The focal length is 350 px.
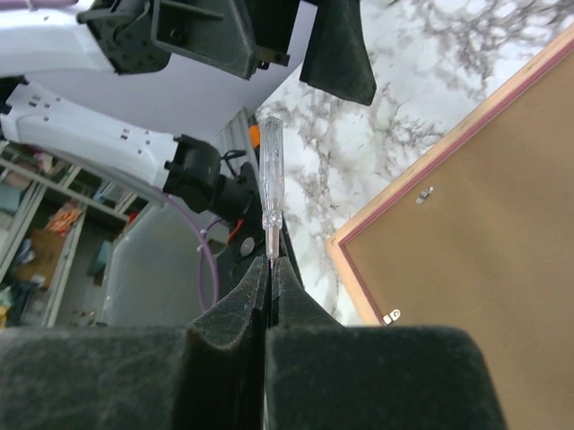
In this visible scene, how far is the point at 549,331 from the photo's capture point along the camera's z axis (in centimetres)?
23.3

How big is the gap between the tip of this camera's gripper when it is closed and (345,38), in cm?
15.6

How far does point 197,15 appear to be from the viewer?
187mm

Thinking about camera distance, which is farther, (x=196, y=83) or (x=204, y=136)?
(x=204, y=136)

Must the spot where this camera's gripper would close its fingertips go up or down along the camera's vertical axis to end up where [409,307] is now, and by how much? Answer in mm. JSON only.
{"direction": "down", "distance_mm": 60}

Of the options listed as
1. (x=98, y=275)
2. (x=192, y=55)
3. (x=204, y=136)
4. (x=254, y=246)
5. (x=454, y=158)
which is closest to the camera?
(x=192, y=55)

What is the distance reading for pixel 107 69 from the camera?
13.07 inches

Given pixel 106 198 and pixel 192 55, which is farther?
pixel 106 198

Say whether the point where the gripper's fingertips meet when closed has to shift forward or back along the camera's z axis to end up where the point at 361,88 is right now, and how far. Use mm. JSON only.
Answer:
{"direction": "forward", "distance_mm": 62}

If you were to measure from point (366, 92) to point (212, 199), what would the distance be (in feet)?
1.119

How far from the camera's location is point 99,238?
2.749 meters

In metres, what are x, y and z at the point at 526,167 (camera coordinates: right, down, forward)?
(0.197, -0.042, 0.289)

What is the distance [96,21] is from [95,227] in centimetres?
286.6

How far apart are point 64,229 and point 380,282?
8.886ft

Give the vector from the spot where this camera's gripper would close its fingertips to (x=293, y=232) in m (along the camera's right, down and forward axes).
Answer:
(0.011, 0.001, 0.327)

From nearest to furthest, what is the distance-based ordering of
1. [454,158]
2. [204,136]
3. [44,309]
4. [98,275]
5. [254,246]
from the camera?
[454,158]
[254,246]
[204,136]
[44,309]
[98,275]

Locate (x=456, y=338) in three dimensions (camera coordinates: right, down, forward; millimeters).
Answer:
(16, 12, 33)

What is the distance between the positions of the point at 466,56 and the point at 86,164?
66.4cm

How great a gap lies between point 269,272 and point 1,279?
249.7 cm

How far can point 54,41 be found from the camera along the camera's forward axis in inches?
12.32

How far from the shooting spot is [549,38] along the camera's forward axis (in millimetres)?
335

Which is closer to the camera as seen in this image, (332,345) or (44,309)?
(332,345)

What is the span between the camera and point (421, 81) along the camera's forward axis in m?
0.429

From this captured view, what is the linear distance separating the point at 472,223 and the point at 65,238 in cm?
274.1

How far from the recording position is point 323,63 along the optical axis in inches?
9.30

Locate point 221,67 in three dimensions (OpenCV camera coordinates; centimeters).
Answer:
(-3.4, -7.5, 17.5)

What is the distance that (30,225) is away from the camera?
229.0 centimetres
